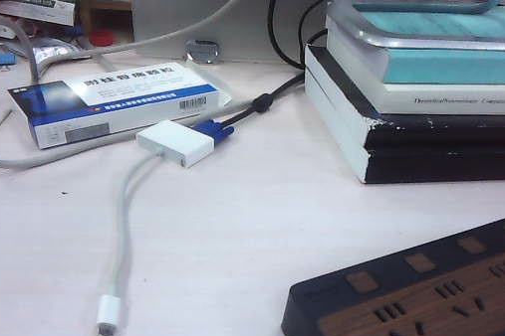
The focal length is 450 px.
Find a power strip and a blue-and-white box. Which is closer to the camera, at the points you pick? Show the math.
Power strip: pixel (411, 321), depth ≈ 22.7 cm
Blue-and-white box: pixel (91, 106), depth ≈ 41.7 cm
Depths: 22.7 < 41.7
Closer: power strip
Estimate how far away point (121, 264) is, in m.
0.291
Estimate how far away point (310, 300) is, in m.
0.235
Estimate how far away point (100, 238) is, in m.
0.311
